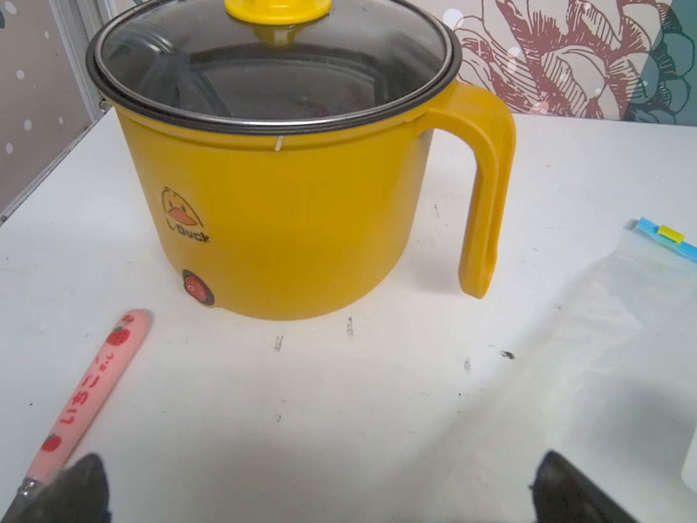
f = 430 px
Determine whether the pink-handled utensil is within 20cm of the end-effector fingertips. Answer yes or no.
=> yes
